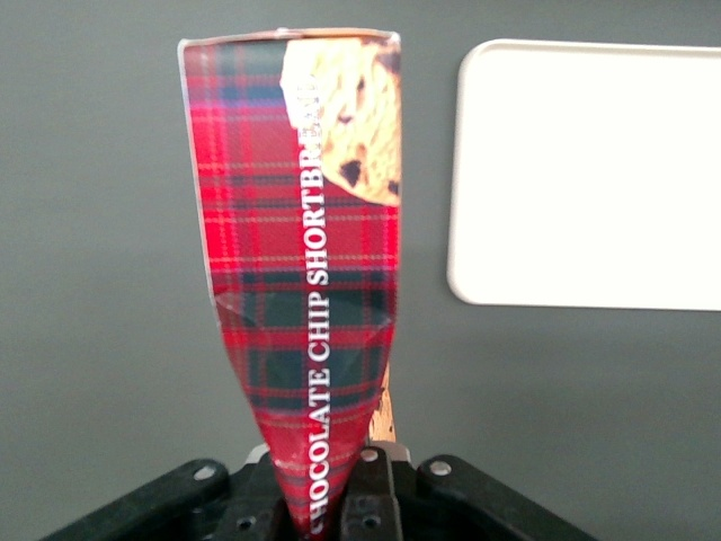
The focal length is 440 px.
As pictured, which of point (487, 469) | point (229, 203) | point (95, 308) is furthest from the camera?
point (487, 469)

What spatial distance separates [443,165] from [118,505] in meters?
0.426

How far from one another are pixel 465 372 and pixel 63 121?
0.511 meters

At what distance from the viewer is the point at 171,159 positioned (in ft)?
1.508

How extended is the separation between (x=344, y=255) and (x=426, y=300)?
0.407 metres

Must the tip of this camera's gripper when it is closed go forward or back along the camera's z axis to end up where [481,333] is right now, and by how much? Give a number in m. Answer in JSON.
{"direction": "forward", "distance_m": 0.331}

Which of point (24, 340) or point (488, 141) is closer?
point (488, 141)

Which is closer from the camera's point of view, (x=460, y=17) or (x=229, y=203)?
(x=229, y=203)

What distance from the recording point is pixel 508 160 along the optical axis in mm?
460

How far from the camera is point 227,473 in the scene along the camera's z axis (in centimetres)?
11.1

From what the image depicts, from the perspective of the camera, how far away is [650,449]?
52.1 cm

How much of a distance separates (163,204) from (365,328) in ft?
1.447

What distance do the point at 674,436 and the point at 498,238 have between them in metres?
0.326

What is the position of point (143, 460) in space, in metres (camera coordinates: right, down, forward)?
(-0.263, 0.220, 0.519)

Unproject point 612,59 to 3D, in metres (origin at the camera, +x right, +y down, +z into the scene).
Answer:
(0.254, -0.222, 0.444)

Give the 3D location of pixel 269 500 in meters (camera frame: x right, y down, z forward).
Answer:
(-0.020, 0.047, 0.092)

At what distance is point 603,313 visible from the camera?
492 mm

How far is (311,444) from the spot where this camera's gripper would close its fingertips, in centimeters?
7.1

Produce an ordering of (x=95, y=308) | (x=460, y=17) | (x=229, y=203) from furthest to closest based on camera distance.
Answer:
(x=95, y=308) > (x=460, y=17) > (x=229, y=203)

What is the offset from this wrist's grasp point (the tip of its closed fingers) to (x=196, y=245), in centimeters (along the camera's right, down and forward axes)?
(-17.0, -8.6, 31.1)

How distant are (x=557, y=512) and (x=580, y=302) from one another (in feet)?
0.868

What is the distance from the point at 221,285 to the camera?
0.294ft

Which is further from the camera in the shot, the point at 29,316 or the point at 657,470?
the point at 657,470

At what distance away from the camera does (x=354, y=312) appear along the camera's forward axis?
92 millimetres

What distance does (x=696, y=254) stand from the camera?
0.479m

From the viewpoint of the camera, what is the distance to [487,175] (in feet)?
1.518

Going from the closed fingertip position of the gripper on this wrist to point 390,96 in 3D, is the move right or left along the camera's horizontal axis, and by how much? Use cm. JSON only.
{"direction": "right", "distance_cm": 1.7}
